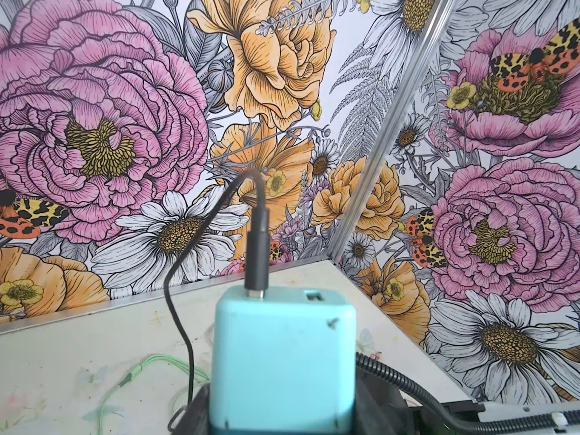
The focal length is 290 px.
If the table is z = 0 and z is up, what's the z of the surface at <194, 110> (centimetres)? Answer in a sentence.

It's 37.7 cm up.

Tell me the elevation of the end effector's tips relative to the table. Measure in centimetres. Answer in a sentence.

The tips are 40.5 cm up.

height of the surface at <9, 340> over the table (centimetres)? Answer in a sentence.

It's 0.0 cm up.

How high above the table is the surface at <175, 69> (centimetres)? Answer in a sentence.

It's 43.2 cm up.

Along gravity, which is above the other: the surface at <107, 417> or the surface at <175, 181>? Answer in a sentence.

It's the surface at <175, 181>.

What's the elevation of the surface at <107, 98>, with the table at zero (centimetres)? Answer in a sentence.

It's 37.4 cm up.

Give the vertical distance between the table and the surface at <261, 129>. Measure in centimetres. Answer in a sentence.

It's 36.4 cm up.

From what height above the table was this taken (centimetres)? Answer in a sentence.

It's 49.3 cm up.

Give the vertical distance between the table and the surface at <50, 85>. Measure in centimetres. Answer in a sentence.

It's 37.7 cm up.

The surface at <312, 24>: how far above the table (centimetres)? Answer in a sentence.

Its height is 56.3 cm.

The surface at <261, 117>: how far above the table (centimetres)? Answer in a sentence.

Its height is 38.8 cm.

